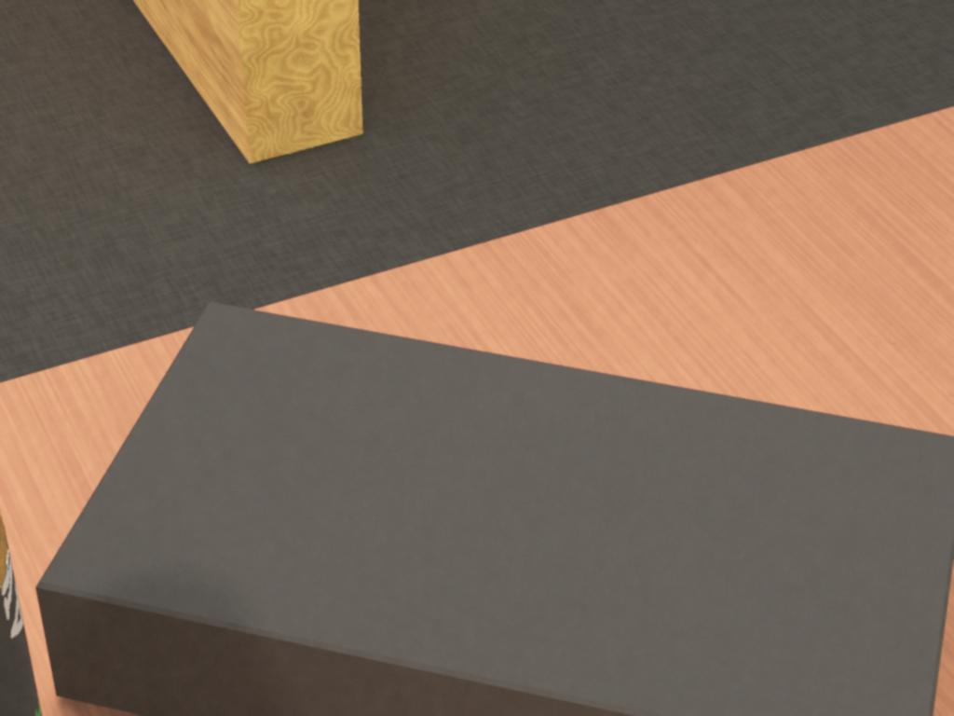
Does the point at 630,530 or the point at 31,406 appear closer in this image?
the point at 630,530

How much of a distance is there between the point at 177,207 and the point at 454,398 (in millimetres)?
1394

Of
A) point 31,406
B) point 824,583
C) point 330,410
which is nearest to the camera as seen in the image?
point 824,583

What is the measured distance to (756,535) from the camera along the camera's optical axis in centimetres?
37.9

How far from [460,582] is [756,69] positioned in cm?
163.6

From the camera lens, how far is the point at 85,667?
380mm

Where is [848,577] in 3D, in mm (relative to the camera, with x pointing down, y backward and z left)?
(40, -371, -68)

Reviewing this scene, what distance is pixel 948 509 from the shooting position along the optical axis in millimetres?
385

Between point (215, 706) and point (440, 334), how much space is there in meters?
0.126

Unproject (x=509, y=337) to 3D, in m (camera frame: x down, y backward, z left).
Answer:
(-0.005, -0.473, -0.007)

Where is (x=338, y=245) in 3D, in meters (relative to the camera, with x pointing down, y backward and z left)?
(-0.096, -1.731, 0.118)

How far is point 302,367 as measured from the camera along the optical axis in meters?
0.416

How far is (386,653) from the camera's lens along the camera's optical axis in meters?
0.356

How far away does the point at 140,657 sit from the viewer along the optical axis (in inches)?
14.71

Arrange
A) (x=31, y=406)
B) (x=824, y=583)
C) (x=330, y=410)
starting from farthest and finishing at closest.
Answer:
(x=31, y=406)
(x=330, y=410)
(x=824, y=583)

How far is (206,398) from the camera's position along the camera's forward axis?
40.8 cm

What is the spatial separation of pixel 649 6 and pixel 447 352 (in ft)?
5.478

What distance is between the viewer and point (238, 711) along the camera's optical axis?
0.376 metres

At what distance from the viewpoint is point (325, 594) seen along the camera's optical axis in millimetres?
367

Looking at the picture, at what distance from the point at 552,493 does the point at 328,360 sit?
60 mm

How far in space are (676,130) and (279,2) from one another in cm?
39.0

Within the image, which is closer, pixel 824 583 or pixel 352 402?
pixel 824 583
